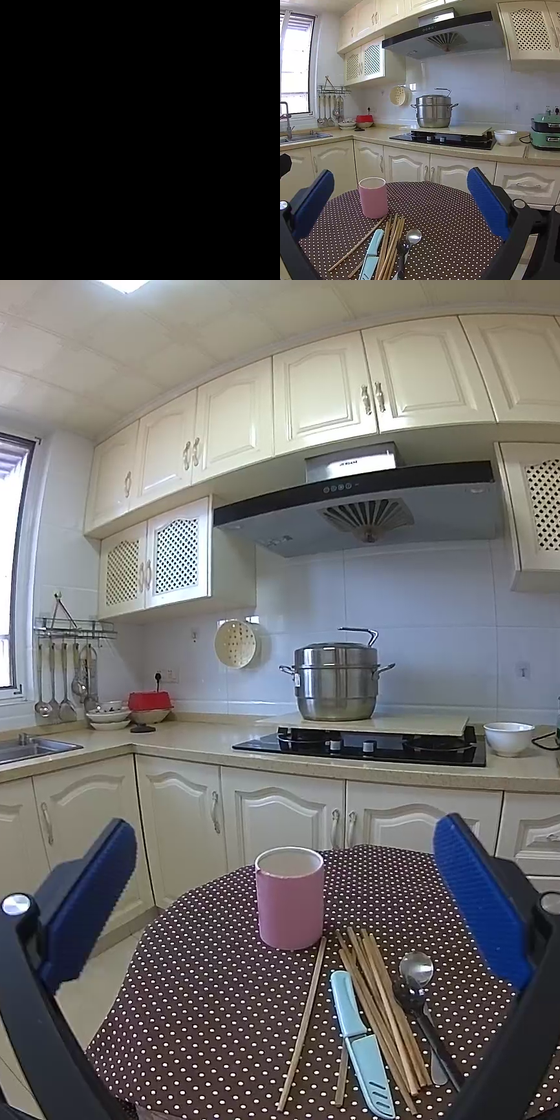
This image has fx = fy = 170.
Prompt: Order the dotted table at (443,214) and the spot at pixel (313,126) by distance to the camera: which is closest? Reply in plain English.
Response: Comparing how far the dotted table at (443,214) and the spot at pixel (313,126) are from the camera, the nearer is the dotted table at (443,214).

Prompt: Which of these two is further from the camera: the spot at pixel (354,119), the spot at pixel (481,248)? Reply in plain English.
Response: Between the spot at pixel (354,119) and the spot at pixel (481,248), the more distant from the lens is the spot at pixel (354,119).

Prompt: Which has the lower depth value, the spot at pixel (326,180) or the spot at pixel (497,58)? Reply in plain English.
Response: Of the spot at pixel (326,180) and the spot at pixel (497,58), the lower depth value goes to the spot at pixel (326,180).

Prompt: Which of the spot at pixel (472,248) and the spot at pixel (533,83) is the camera farther from? Reply in plain English.
Response: Given the spot at pixel (472,248) and the spot at pixel (533,83), the farther one from the lens is the spot at pixel (533,83).

Prompt: What distance is there between the spot at pixel (326,180) and the dotted table at (443,214)? Reply in plain English.
Response: From the spot at pixel (326,180) to the dotted table at (443,214) it is 46.3 cm.

